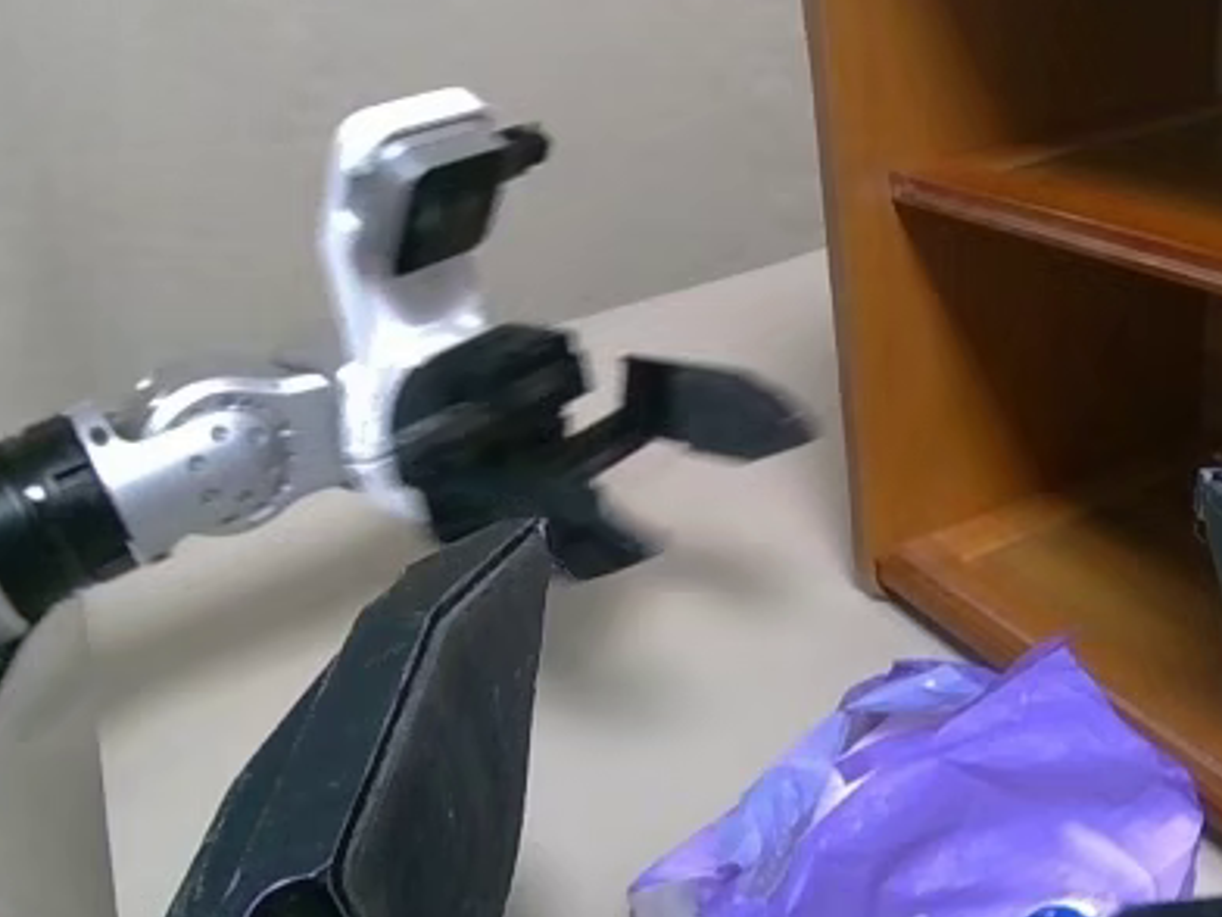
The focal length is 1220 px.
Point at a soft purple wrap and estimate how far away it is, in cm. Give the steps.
Pixel: (964, 800)
Opposite edges: (692, 909), (1145, 741)
Span in pixels = sqrt((1145 - 692)**2 + (909 - 741)**2) = 483 px
Actual span ~ 11.3 cm
Depth = focal length * actual span / span in pixels = 1220 * 11.3 / 483 = 28.5 cm
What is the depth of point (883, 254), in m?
0.43
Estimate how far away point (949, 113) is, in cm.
43.1
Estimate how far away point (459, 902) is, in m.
0.08
